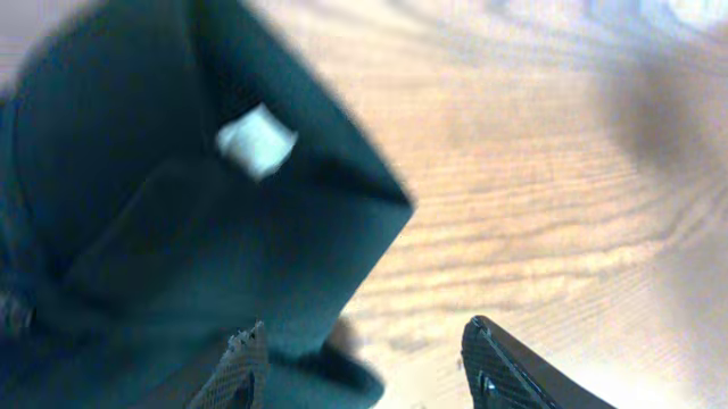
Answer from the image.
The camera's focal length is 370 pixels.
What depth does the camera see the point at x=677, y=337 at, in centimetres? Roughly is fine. Roughly 36 cm from the viewpoint.
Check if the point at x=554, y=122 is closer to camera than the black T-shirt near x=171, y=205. no
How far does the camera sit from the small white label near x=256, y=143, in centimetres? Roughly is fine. The camera is 20 cm from the small white label near x=256, y=143.
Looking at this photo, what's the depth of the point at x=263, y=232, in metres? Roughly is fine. I'd say 0.19 m.
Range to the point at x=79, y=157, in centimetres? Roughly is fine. Maybe 16 cm.
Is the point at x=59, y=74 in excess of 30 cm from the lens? no
